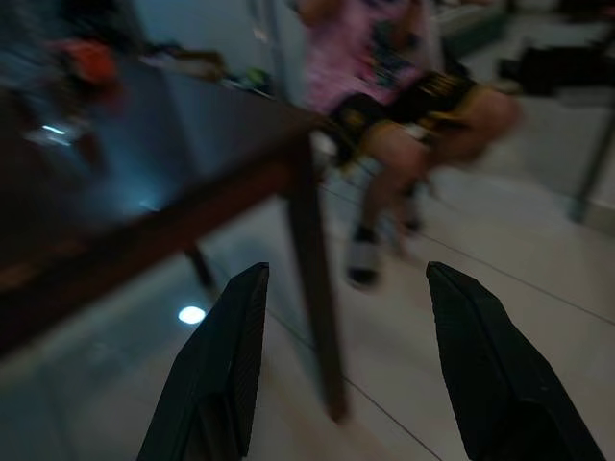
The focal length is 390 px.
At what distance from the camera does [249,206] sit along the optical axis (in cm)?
42.8

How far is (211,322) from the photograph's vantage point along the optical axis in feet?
0.27

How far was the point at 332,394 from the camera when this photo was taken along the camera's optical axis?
789 mm

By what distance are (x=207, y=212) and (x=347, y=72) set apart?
2.839 feet

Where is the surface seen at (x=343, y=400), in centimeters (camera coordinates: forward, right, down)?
(82.4, 8.0, 35.8)

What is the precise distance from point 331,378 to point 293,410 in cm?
20.5

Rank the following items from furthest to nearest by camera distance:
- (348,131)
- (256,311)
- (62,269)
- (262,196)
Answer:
(348,131) → (262,196) → (62,269) → (256,311)

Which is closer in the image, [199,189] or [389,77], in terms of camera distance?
[199,189]

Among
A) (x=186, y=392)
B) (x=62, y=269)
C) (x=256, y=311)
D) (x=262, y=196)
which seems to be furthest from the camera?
(x=262, y=196)

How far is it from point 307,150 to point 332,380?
0.50 metres

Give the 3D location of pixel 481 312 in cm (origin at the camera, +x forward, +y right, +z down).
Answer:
(8.5, 3.8, 1.8)

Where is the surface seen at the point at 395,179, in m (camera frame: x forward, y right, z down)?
(0.918, 0.210, -0.116)

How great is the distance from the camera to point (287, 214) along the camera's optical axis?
50.2cm

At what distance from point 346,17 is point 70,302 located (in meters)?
1.05

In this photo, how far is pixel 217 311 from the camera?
87 mm

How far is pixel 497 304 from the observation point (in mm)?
88

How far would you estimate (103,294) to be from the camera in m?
0.35

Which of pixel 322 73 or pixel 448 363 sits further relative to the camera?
pixel 322 73

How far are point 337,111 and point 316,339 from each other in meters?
0.63

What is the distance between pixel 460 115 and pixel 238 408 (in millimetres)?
1049

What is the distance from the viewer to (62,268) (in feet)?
1.03

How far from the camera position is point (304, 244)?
544 millimetres
